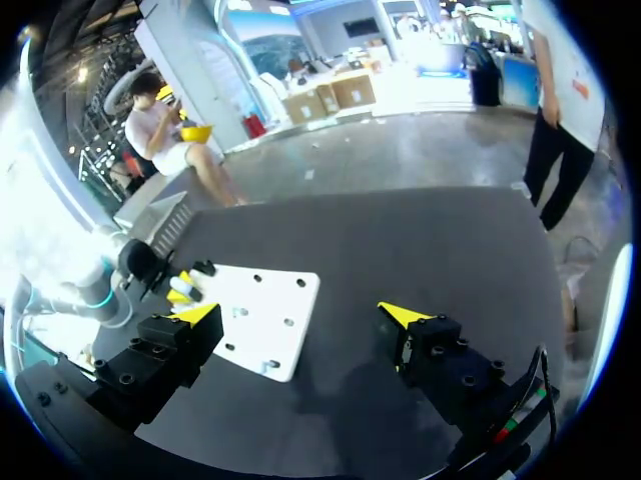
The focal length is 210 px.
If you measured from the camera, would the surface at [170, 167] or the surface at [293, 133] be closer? The surface at [170, 167], I think.
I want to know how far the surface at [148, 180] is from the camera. I'd estimate 1.65 meters.
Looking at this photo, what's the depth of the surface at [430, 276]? 0.24 meters.
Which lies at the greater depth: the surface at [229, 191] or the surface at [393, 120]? I'd go with the surface at [393, 120].
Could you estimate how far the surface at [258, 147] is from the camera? About 3.16 meters.
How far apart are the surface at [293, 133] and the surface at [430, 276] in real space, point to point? About 3.23 meters.
